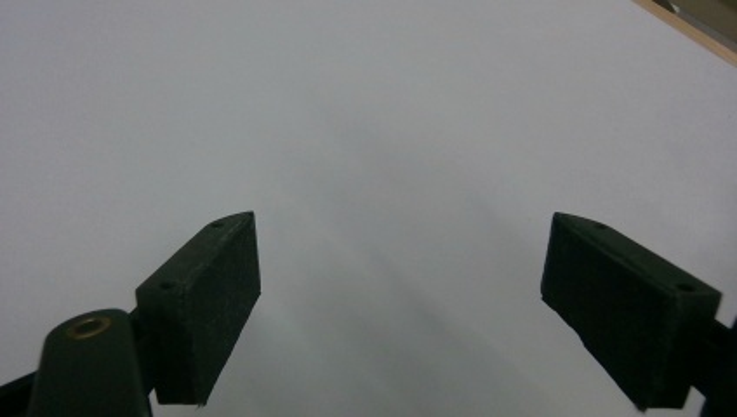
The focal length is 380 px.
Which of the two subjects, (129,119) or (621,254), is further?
(129,119)

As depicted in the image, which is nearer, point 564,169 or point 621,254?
point 621,254

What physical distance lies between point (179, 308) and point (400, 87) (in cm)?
15.3

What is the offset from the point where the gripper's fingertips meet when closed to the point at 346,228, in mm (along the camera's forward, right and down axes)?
(29, -17, 1)

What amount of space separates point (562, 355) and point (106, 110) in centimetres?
19.2

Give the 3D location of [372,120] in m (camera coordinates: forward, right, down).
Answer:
(0.171, 0.002, -0.039)

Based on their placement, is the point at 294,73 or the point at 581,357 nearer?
the point at 581,357

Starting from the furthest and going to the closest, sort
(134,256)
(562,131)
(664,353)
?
1. (562,131)
2. (134,256)
3. (664,353)

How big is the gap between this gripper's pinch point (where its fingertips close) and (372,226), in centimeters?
3.3

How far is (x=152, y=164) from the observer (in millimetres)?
134

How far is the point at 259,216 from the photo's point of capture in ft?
0.445

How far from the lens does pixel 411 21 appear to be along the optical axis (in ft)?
0.708

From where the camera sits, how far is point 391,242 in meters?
0.143

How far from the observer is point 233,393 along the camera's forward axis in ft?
0.352

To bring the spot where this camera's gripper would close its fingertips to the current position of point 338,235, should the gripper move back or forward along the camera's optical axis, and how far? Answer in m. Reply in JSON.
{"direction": "forward", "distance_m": 0.027}

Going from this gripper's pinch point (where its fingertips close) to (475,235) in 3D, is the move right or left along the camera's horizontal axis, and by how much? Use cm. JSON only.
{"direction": "right", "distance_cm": 3.5}

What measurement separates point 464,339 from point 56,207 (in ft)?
0.462

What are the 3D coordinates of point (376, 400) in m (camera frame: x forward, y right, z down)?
(0.115, 0.003, 0.059)

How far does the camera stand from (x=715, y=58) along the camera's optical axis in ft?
0.932

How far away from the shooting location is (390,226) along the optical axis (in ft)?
0.480

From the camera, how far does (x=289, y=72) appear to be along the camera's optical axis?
0.174 m

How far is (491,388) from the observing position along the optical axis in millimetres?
125

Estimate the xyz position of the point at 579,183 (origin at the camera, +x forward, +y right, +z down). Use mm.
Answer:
(184, 103, -12)

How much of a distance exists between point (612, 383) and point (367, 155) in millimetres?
126

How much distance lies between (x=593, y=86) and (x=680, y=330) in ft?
0.682

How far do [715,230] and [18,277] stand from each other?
0.289 metres

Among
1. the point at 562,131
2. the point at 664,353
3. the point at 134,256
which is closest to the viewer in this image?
the point at 664,353
